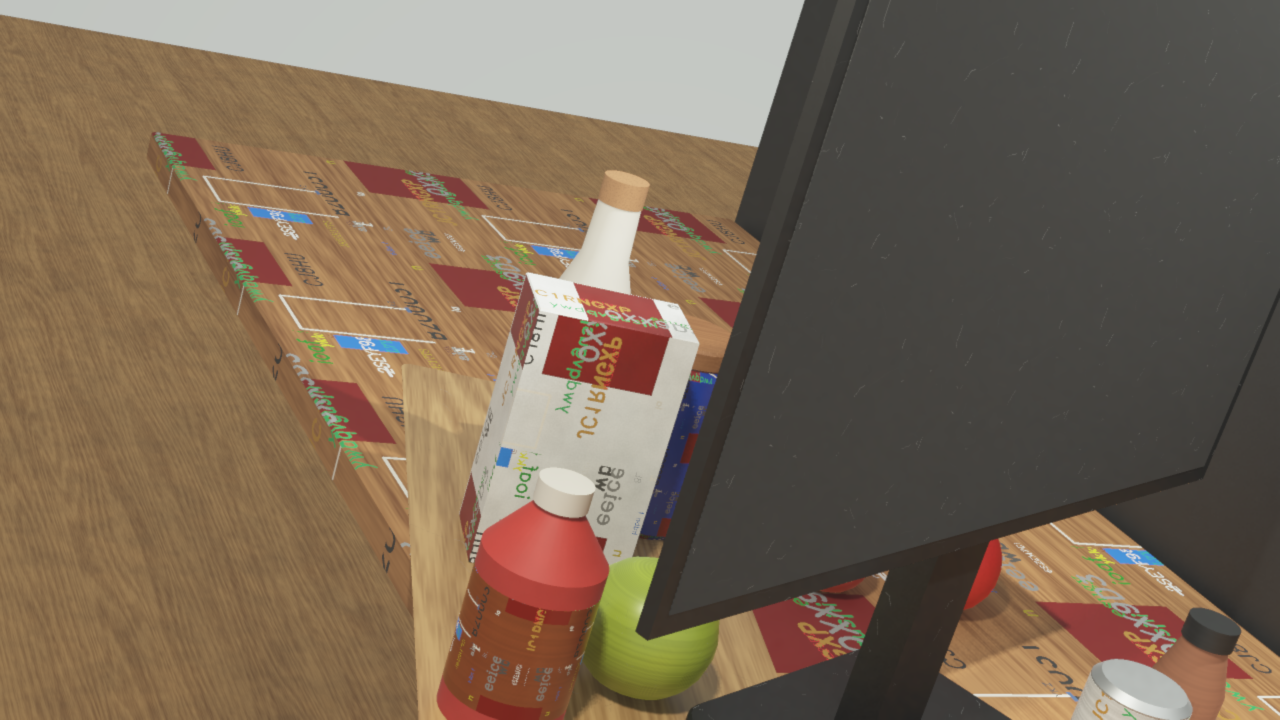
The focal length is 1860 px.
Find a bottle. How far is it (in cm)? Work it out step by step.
Pixel: (527, 608)
Edge pixels: (468, 582), (593, 620)
Apparent size = sqrt((593 - 468)^2 + (620 - 582)^2) = 131 px
Real size: about 6.8 cm
Distance from the camera = focal length * real size / apparent size = 1860 * 6.8 / 131 = 96.5 cm
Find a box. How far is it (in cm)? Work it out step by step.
Pixel: (581, 406)
Edge pixels: (488, 409), (662, 458)
Apparent size = sqrt((662 - 488)^2 + (458 - 409)^2) = 181 px
Real size: about 11.4 cm
Distance from the camera = focal length * real size / apparent size = 1860 * 11.4 / 181 = 117.1 cm
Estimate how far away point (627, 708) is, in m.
1.044
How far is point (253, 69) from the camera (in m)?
5.410
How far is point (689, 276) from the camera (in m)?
1.866
